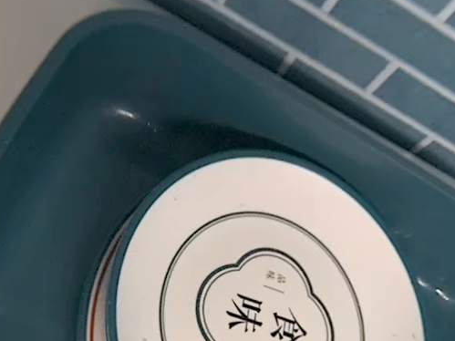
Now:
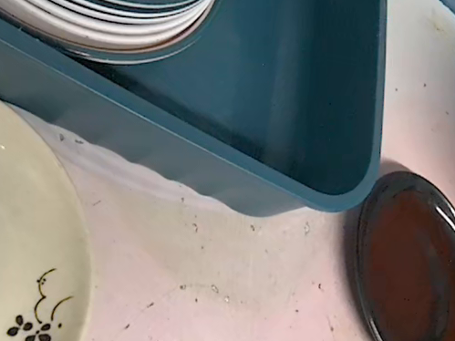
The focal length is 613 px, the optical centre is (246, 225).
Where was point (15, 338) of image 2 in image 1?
out of view
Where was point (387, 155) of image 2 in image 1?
out of view
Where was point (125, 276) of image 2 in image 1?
out of view
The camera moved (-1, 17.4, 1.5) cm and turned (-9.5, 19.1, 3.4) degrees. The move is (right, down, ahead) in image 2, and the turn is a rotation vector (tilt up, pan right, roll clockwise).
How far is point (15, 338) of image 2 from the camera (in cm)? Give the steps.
Match in image 1: out of view, so can't triangulate
Estimated depth ≈ 26.4 cm
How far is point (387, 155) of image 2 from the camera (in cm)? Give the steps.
Match in image 1: out of view, so can't triangulate
Estimated depth ≈ 48.3 cm
